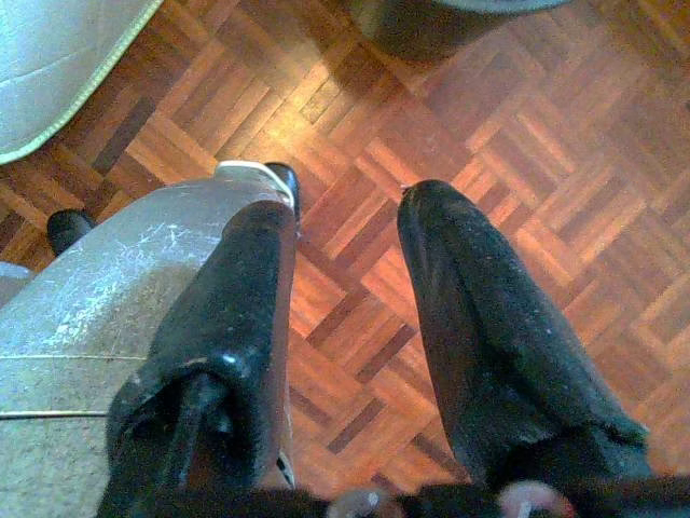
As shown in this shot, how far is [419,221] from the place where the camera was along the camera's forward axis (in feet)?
0.274

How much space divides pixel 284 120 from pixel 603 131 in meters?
0.477

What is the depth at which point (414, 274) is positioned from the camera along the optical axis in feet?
0.298

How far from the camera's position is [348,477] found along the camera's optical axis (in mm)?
742

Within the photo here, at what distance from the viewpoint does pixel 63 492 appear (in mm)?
72

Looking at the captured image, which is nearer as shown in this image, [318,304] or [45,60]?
[45,60]

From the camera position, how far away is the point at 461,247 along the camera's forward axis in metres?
0.068

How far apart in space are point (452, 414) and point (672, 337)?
859mm

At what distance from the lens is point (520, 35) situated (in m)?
0.610

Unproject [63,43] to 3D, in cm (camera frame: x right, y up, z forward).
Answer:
(-31.2, 23.7, 48.2)

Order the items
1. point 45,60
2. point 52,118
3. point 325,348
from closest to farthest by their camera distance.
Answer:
point 45,60
point 52,118
point 325,348

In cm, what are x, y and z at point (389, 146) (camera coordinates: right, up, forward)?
(6.9, 16.0, 63.2)

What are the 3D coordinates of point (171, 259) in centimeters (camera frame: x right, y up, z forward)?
(-4.8, -0.1, 12.0)

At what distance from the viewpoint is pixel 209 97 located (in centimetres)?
60.1

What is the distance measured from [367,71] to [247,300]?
611 millimetres

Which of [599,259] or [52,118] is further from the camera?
[599,259]

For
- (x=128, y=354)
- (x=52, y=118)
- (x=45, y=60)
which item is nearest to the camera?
(x=128, y=354)

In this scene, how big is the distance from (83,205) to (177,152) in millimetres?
157

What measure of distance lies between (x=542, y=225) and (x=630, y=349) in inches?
10.84

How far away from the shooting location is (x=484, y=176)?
651mm

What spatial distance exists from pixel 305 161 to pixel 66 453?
0.579 m

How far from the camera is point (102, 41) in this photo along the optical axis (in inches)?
21.36
